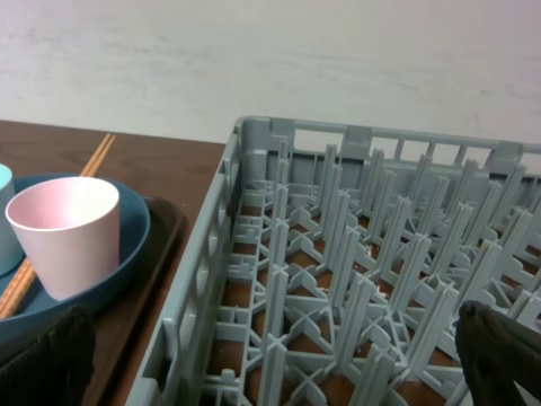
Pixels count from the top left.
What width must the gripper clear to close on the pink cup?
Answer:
0.071 m
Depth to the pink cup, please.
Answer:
0.306 m
